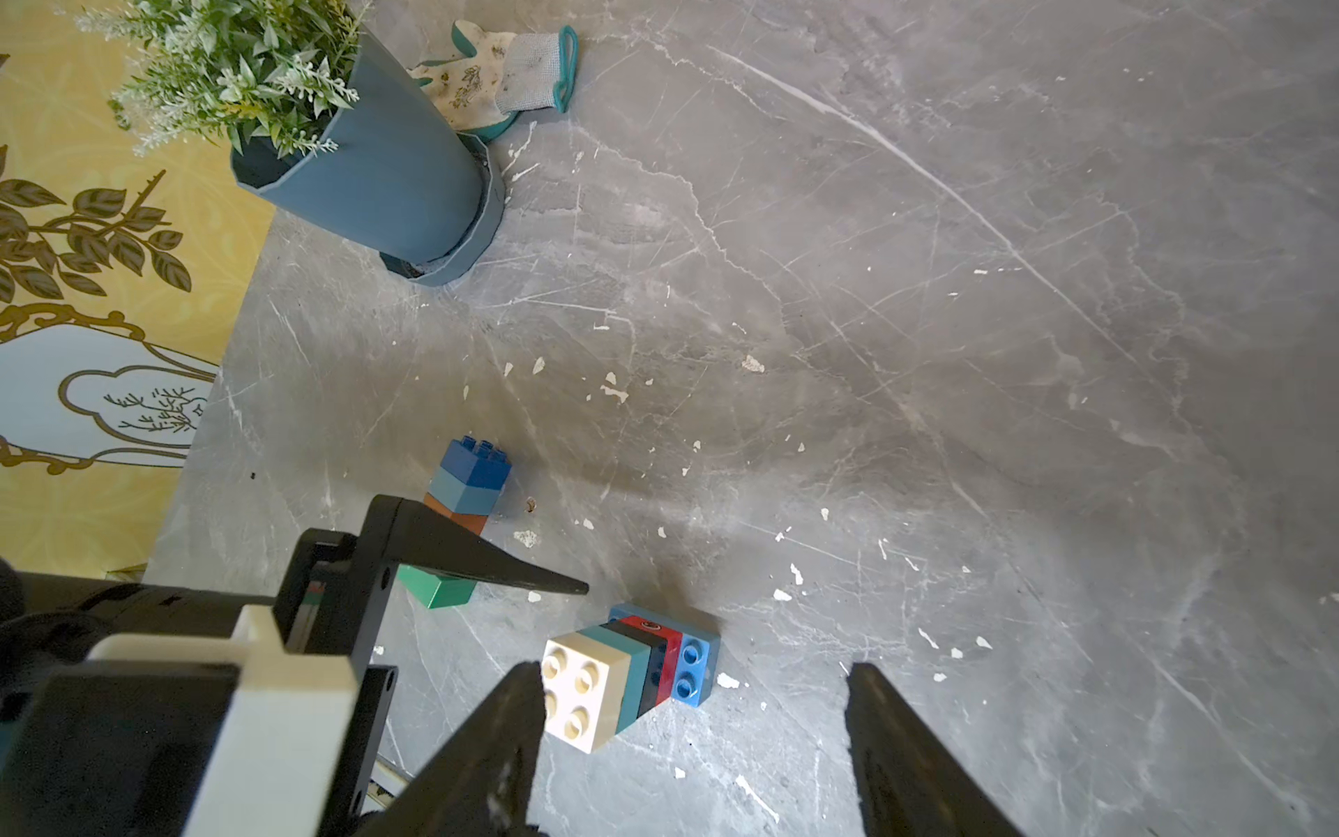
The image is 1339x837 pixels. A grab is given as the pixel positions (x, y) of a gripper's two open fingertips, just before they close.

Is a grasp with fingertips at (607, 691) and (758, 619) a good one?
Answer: No

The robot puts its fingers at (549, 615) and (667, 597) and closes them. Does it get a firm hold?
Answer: No

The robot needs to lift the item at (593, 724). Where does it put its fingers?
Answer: [[585, 590], [638, 767]]

